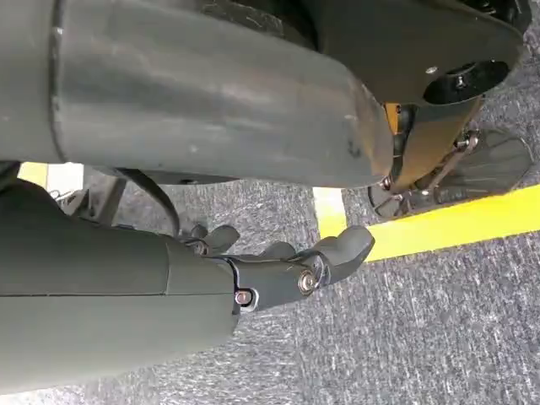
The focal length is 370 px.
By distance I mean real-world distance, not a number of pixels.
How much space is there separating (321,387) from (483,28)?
2.149 ft

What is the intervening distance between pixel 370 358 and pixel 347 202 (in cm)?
27.5

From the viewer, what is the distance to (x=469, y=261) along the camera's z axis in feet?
1.754

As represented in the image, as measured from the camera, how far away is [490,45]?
185 mm

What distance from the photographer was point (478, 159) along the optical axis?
528 millimetres

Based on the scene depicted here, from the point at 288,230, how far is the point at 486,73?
1.851ft

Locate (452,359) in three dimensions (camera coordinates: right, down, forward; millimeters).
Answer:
(272, 234, 534)

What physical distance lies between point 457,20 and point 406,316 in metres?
0.520

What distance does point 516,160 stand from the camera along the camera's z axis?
0.501 metres

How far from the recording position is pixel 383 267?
2.036ft

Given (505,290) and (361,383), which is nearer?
(505,290)

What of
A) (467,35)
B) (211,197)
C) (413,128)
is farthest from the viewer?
(211,197)

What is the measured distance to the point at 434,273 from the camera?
564mm

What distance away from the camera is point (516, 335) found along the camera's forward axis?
487mm

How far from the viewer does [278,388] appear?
0.731 m

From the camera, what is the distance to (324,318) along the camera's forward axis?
0.682m

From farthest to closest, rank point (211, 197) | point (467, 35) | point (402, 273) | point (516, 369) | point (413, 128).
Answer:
point (211, 197) > point (402, 273) > point (516, 369) > point (413, 128) > point (467, 35)

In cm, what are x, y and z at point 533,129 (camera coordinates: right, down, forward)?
(36.7, -10.2, 50.0)

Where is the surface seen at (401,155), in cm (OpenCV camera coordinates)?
(13.1, -4.7, 36.2)

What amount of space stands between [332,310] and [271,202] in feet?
0.859

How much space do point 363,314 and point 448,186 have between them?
0.851 feet

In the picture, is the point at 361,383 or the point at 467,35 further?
the point at 361,383

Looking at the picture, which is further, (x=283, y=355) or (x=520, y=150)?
(x=283, y=355)
